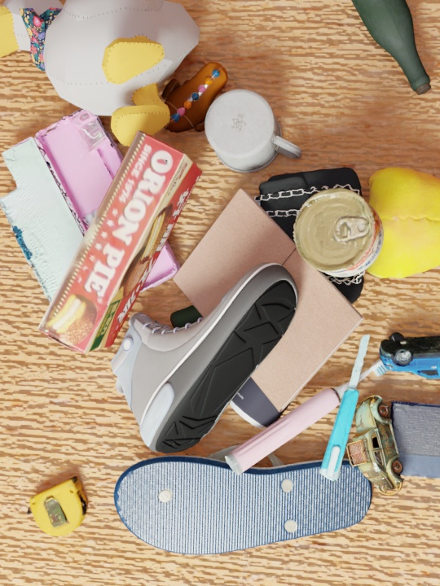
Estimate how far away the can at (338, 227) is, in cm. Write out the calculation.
Opposite edges: (293, 235), (383, 235)
Physical span across the line of sight ≈ 9.1 cm
Span in the image = 383 − 293 = 90 px
Focal length ≈ 750 px
Distance = focal length × physical span ÷ span in the image = 750 × 9.1 ÷ 90 = 75.8 cm
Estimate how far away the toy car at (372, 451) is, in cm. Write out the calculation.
Opposite edges: (368, 396), (391, 494)
Physical span across the line of sight ≈ 11.4 cm
Span in the image = √((391 − 368)² + (494 − 396)²) = 101 px
Distance = focal length × physical span ÷ span in the image = 750 × 11.4 ÷ 101 = 84.7 cm
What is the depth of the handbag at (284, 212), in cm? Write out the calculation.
Opposite edges: (260, 183), (361, 292)
Physical span across the line of sight ≈ 16.6 cm
Span in the image = √((361 − 260)² + (292 − 183)²) = 149 px
Distance = focal length × physical span ÷ span in the image = 750 × 16.6 ÷ 149 = 83.6 cm
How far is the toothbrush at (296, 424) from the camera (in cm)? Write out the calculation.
Opposite edges: (228, 466), (382, 364)
Physical span across the line of sight ≈ 20.8 cm
Span in the image = √((382 − 228)² + (466 − 364)²) = 185 px
Distance = focal length × physical span ÷ span in the image = 750 × 20.8 ÷ 185 = 84.3 cm
